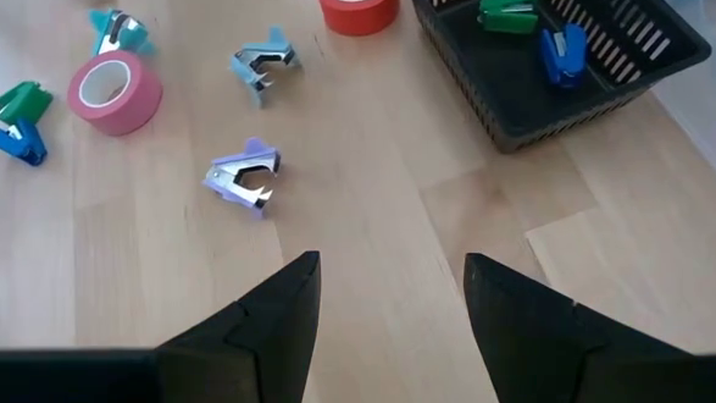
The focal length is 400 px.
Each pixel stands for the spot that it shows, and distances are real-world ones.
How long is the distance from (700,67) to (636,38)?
37mm

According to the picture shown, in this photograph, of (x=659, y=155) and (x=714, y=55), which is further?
(x=659, y=155)

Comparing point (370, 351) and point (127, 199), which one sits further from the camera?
point (127, 199)

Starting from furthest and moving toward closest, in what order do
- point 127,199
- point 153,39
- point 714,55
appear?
1. point 153,39
2. point 127,199
3. point 714,55

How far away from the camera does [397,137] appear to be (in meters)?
0.268

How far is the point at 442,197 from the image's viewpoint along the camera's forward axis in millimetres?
247

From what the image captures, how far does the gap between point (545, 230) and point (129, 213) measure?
0.275 meters

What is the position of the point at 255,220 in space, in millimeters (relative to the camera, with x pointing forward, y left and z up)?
(261, 67, -13)

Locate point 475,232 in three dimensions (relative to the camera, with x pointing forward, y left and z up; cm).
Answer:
(23.5, -7.0, -1.9)

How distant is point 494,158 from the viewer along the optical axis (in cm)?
25.1

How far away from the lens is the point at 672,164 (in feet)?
0.759

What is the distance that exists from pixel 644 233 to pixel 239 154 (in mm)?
255

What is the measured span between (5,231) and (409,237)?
0.294 metres

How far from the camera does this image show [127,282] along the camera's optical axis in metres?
0.258

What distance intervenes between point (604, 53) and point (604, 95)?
0.234ft

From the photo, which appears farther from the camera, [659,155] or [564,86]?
[564,86]

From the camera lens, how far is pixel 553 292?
79mm

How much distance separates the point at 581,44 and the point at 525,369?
0.247 metres

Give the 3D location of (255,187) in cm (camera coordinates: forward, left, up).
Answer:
(27.0, 7.0, 0.9)

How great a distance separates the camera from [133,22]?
0.320m

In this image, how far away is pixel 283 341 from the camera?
0.069 meters

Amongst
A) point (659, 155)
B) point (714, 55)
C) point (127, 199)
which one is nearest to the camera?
point (714, 55)

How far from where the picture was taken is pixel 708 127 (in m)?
0.225
